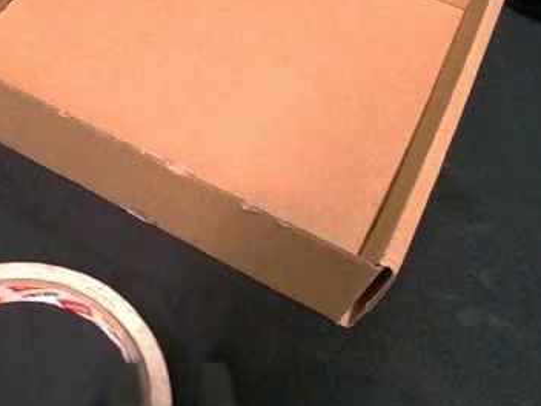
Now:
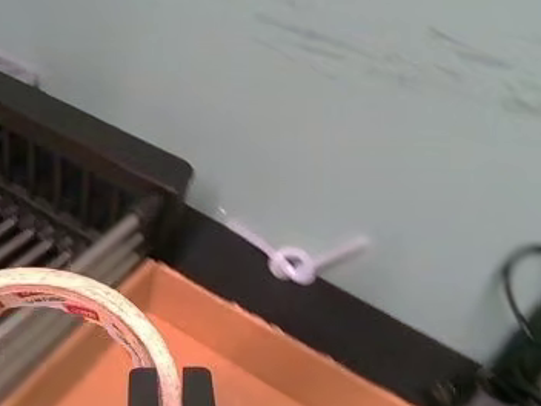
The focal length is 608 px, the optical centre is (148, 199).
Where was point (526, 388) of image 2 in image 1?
out of view
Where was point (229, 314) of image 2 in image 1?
out of view
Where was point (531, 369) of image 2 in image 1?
out of view
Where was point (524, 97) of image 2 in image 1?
out of view
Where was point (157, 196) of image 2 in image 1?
out of view
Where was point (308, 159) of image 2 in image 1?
out of view
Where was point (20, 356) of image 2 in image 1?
out of view
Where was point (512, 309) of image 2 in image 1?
out of view
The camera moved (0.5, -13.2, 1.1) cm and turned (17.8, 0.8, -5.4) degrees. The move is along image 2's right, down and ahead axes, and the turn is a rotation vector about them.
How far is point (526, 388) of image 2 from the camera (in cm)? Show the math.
In image 1: out of view, so can't triangulate
Depth ~ 29.4 cm
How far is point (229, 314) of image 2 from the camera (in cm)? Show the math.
In image 1: out of view, so can't triangulate
Depth ~ 33.7 cm
